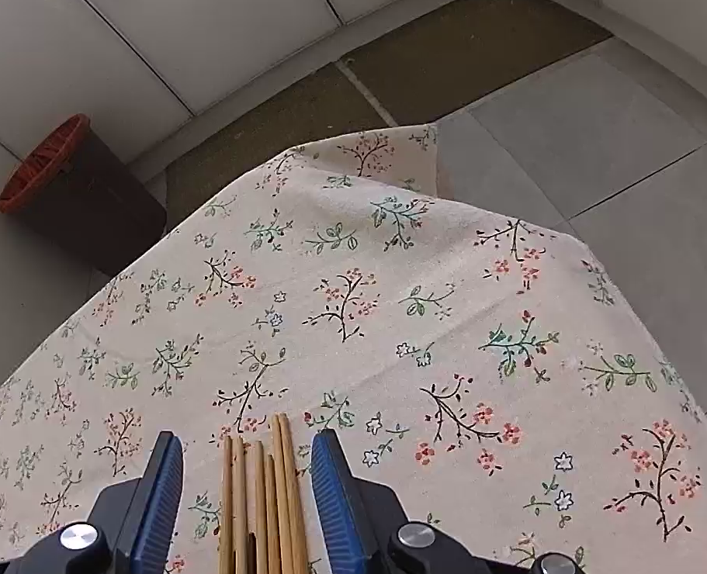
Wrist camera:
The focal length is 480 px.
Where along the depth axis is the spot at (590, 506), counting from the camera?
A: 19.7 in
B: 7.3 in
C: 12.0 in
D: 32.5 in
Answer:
B
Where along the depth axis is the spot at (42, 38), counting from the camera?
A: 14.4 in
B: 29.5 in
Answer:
B
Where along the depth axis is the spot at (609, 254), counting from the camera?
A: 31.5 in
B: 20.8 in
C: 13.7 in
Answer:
B
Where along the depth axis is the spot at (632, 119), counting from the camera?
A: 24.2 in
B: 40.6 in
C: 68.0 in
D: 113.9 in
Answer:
A
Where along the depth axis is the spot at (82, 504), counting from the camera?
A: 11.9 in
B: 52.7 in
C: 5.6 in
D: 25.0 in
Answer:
A
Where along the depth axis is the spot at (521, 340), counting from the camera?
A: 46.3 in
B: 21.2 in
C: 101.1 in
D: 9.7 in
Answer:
D
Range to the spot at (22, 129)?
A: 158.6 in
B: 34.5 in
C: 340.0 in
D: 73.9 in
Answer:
B
